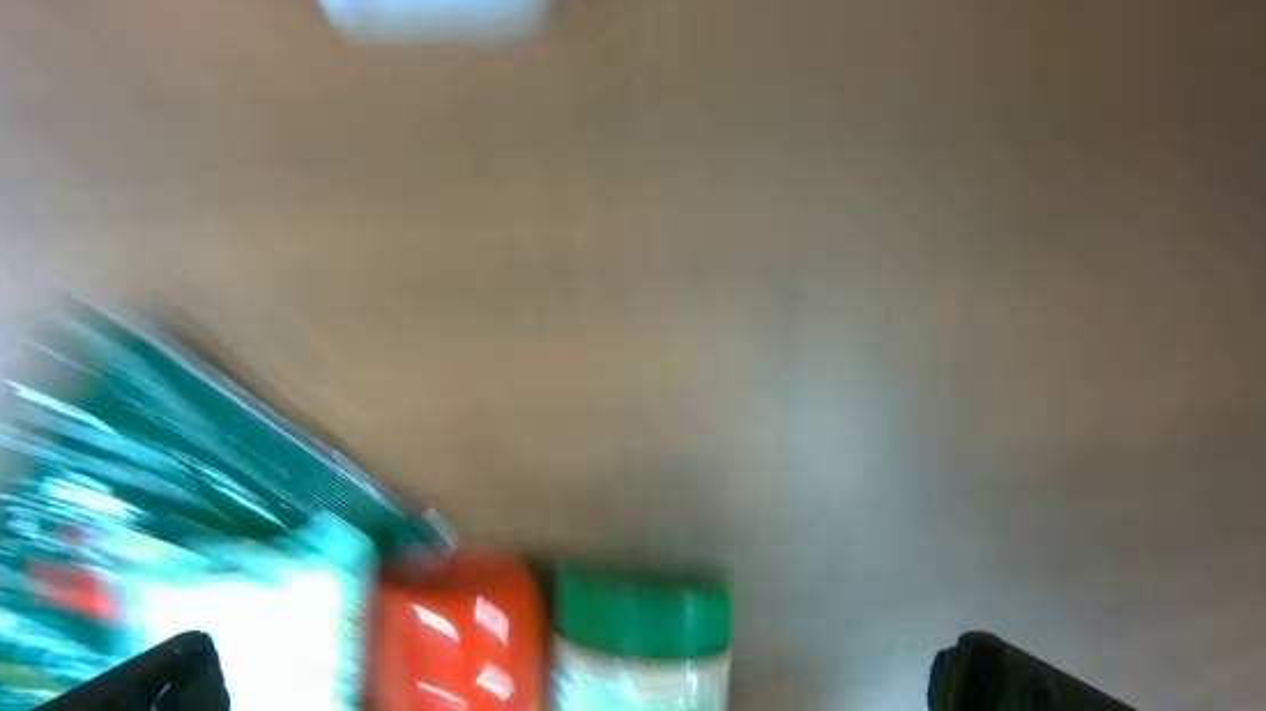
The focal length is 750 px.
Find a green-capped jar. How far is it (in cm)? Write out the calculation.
Pixel: (641, 675)
Endpoints: (554, 691), (726, 697)
Size in pixels = √((726 - 554)² + (697 - 691)²) = 172 px
True size ≈ 6.1 cm
Distance from the camera = focal length × true size / size in pixels = 750 × 6.1 / 172 = 26.6 cm
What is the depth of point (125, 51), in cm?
25.9
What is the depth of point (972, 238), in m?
0.362
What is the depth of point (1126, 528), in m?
0.394
